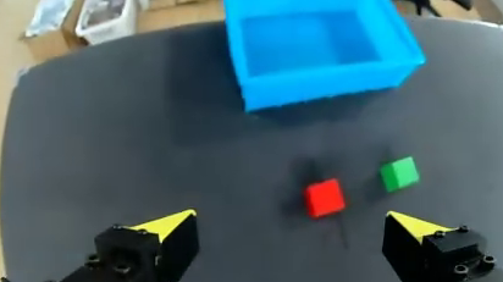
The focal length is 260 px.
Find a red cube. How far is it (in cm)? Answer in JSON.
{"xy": [325, 195], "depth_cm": 24.5}
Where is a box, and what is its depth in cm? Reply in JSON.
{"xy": [322, 84], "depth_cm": 28.8}
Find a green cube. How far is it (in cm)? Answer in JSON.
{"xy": [399, 173], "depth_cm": 26.7}
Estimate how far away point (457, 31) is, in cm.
45.8
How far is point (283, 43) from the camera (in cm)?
34.8
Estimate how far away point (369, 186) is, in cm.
28.5
